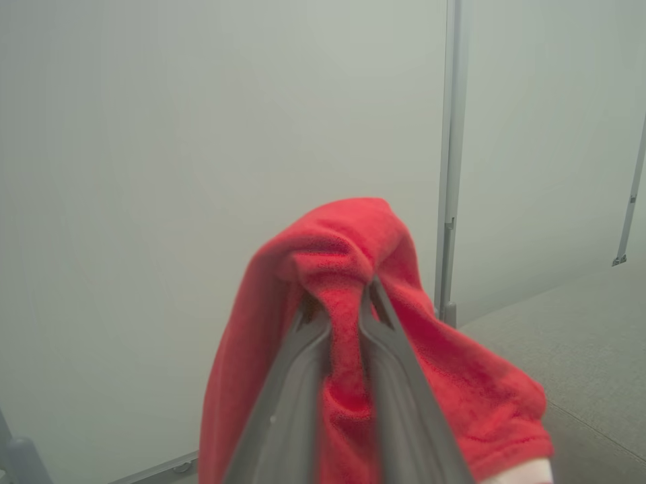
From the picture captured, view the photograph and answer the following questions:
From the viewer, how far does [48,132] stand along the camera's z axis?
49.8 centimetres

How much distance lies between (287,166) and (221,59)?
0.681 ft

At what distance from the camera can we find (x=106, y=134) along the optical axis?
528mm

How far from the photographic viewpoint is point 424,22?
715 mm

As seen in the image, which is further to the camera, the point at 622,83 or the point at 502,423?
the point at 622,83

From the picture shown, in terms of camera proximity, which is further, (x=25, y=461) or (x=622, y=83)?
(x=622, y=83)

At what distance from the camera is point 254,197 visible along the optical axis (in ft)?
2.12

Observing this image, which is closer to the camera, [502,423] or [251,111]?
[502,423]

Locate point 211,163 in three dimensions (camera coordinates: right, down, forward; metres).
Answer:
(-0.195, -0.138, 0.602)

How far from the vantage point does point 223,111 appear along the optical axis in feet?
1.94

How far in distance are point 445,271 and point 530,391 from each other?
0.87 m

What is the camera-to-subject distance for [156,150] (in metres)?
0.56

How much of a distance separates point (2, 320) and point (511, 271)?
124.9 centimetres

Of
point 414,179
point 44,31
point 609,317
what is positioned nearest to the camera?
point 44,31

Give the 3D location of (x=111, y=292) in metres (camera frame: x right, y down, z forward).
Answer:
(-0.358, 0.087, 0.576)

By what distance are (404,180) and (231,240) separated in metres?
0.43

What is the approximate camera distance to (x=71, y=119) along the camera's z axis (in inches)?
19.93

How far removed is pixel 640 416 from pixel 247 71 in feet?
2.56

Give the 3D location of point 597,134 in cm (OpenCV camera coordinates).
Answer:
(95.7, -38.1, 105.9)

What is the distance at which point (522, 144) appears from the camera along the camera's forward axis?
0.92 meters

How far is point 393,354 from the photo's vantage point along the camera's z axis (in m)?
0.07

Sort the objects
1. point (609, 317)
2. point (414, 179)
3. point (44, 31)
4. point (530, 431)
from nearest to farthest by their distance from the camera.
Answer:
point (530, 431) < point (44, 31) < point (609, 317) < point (414, 179)

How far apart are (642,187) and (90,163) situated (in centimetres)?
183.8
